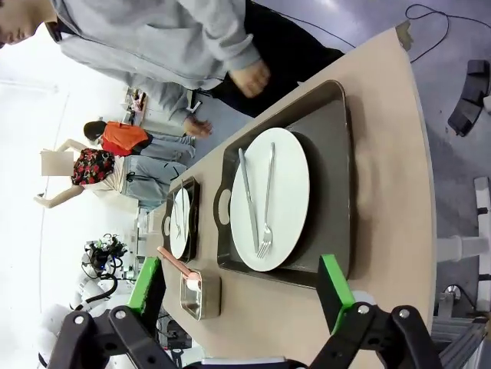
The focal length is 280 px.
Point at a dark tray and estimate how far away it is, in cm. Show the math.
Position in the image: (317, 118)
Edge pixels: (283, 108), (283, 282)
Size in the image = 282 − 108 = 174 px
Actual size ≈ 29.7 cm
Depth = focal length × actual size / size in the image = 280 × 29.7 / 174 = 47.8 cm
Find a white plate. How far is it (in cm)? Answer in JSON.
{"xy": [290, 184], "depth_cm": 45.0}
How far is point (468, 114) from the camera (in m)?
0.805
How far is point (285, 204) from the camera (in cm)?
45.3
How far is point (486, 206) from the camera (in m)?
0.740
